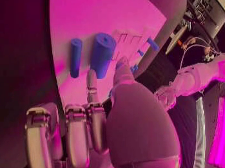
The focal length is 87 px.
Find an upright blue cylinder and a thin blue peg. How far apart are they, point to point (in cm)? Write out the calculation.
Upright blue cylinder: pixel (102, 54), depth ~ 12.0 cm
Thin blue peg: pixel (76, 57), depth ~ 10.3 cm
Gap across the image ~ 3.3 cm
Depth gap = 12.0 - 10.3 = 1.7 cm
Straight-line distance = sqrt(gap across the image**2 + depth gap**2) = sqrt(3.3**2 + 1.7**2) = 3.7 cm
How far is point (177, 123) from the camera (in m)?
1.275
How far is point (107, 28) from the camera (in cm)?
12.6
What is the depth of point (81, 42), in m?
0.098
